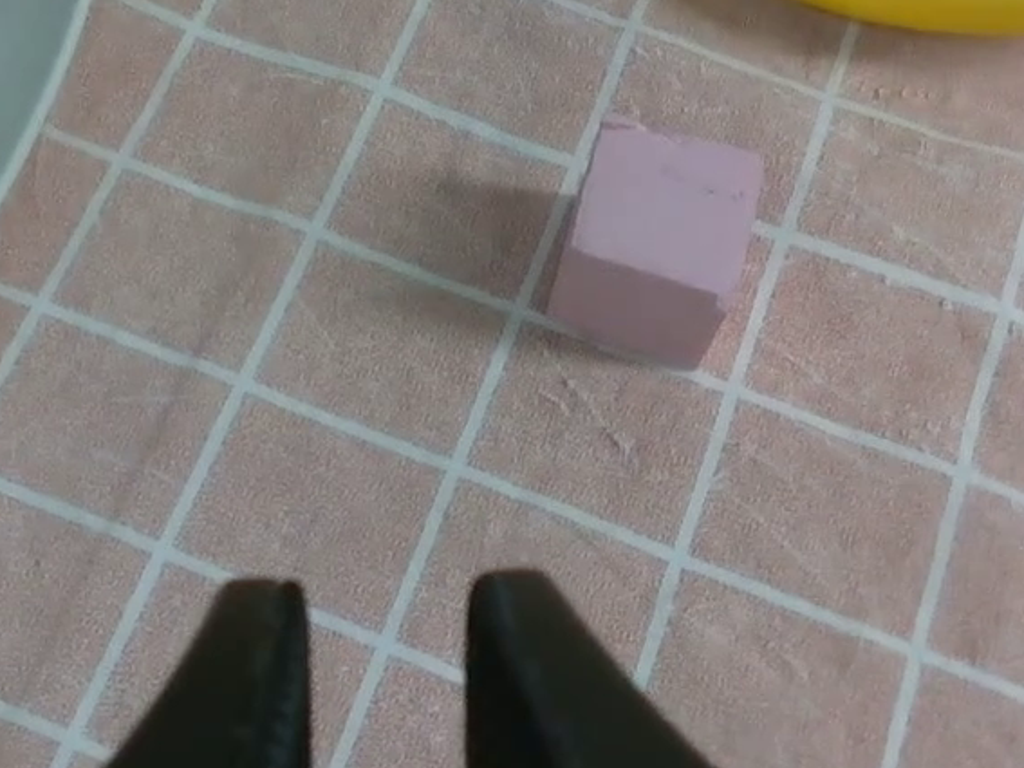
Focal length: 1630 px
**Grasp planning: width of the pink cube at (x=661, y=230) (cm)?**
3.4

